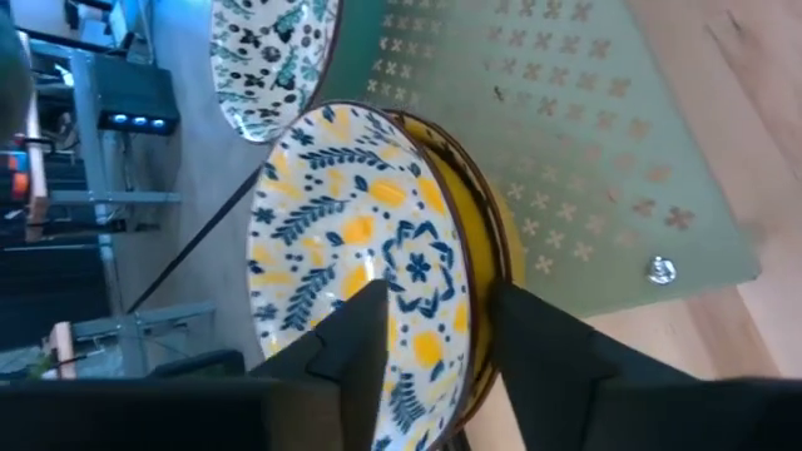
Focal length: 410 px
How far forward must the end effector still travel before its fingertips come level with the patterned bowl at pixel (273, 36)?
Options: 32.0 centimetres | 16.5 centimetres
16.5 centimetres

Homework: in the wrist camera image, how far above or below the gripper axis is the patterned bowl at pixel (273, 36)?
Options: down: 8.1 centimetres | up: 8.1 centimetres
up: 8.1 centimetres

I'm aiming for the patterned bowl at pixel (273, 36): left or right from here?
Options: left | right
left

